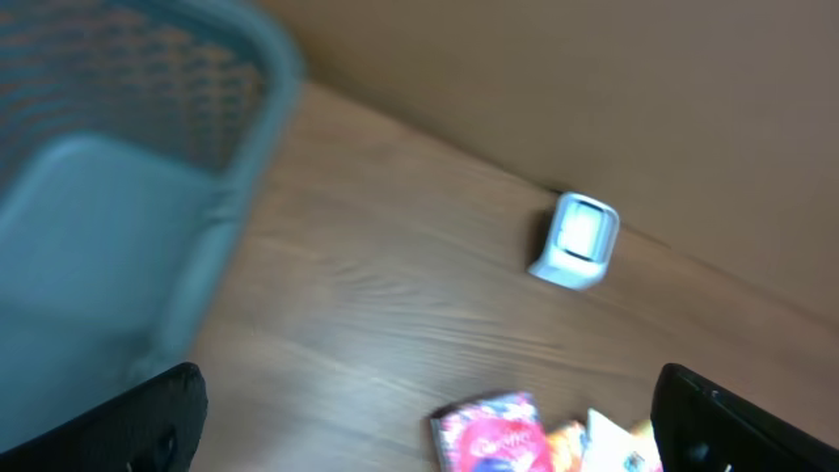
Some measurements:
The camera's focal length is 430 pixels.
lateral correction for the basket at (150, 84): Left.
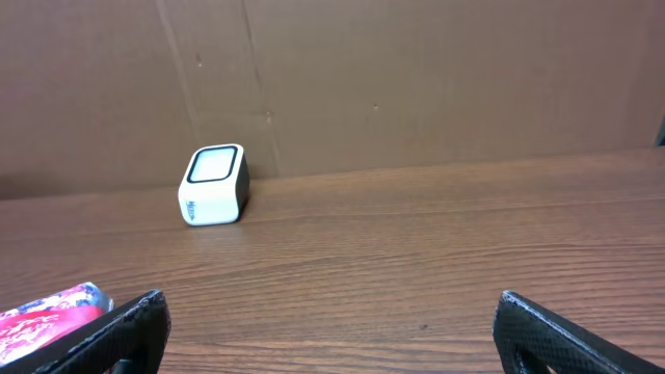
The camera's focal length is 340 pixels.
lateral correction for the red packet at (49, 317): Left.
